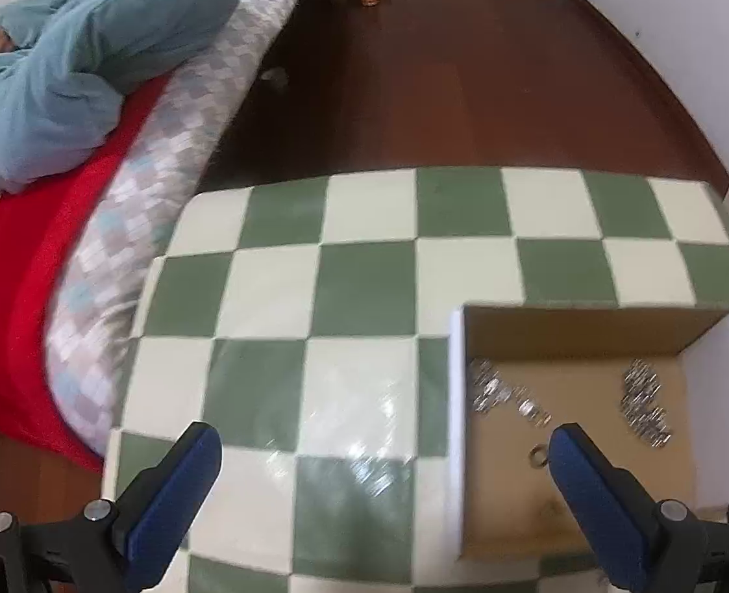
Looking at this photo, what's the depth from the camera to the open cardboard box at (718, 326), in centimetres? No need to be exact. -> 17 centimetres
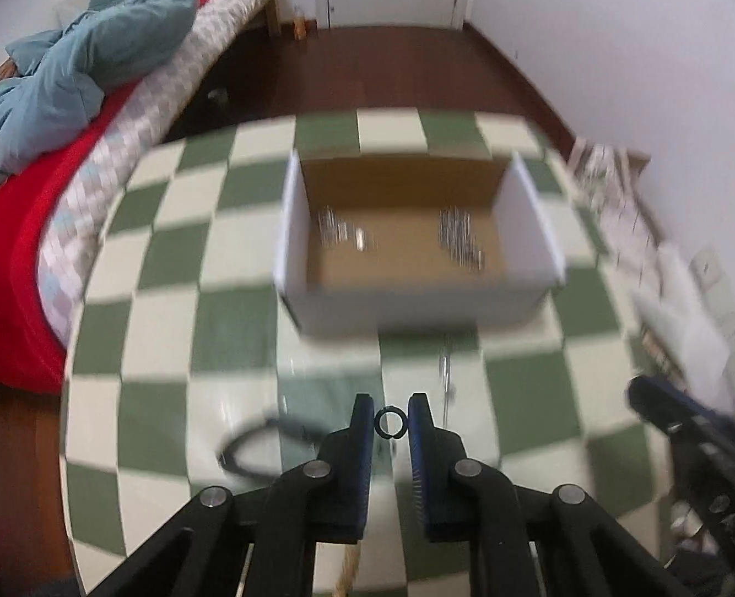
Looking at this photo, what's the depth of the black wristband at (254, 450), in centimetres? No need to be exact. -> 21 centimetres
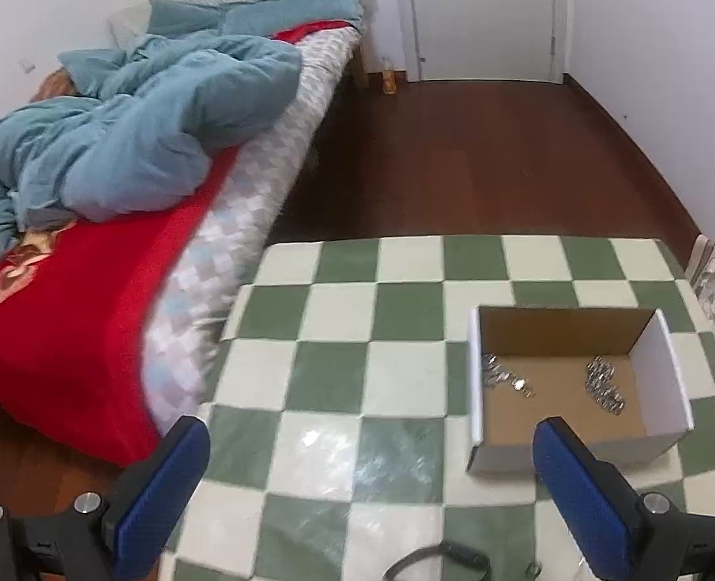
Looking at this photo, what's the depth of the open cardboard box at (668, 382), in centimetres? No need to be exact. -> 25 centimetres
